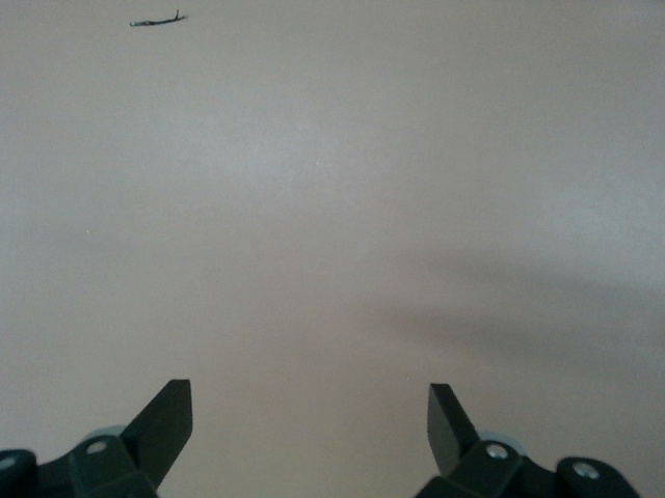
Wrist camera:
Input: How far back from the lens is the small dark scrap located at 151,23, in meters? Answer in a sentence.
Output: From the lens, the small dark scrap located at 151,23 is about 0.589 m away.
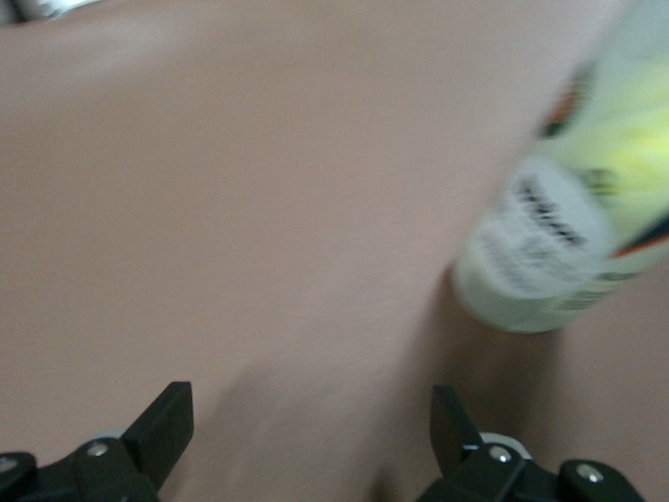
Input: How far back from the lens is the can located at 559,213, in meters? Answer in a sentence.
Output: From the lens, the can located at 559,213 is about 0.148 m away.
